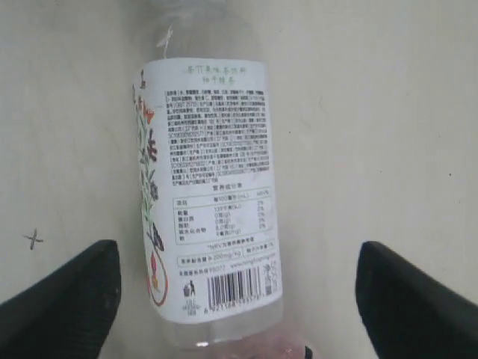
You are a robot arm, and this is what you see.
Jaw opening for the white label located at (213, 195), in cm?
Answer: Approximately 6.0 cm.
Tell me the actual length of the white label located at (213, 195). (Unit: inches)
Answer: Approximately 4.3 in.
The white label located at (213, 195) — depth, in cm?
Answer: Approximately 15.3 cm.
